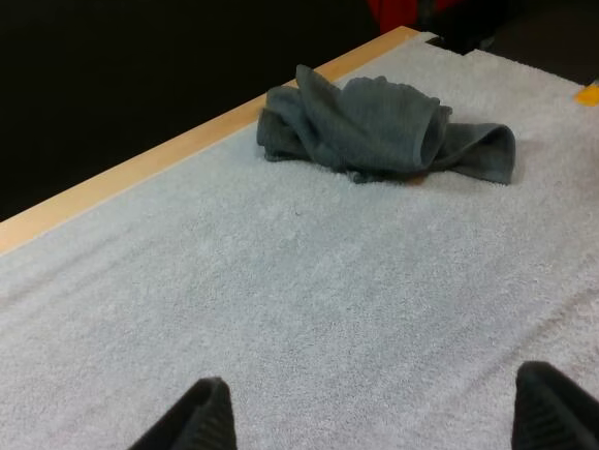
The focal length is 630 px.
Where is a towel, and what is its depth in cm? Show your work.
Location: (373, 129)
Edges: (261, 114), (514, 149)
Apparent size = √((514 - 261)² + (149 - 114)²) = 255 px
Physical size ≈ 26.4 cm
Distance = focal length · physical size / apparent size = 630 · 26.4 / 255 = 65.2 cm
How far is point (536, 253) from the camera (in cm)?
53.5
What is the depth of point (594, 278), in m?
0.51
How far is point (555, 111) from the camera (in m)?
0.69
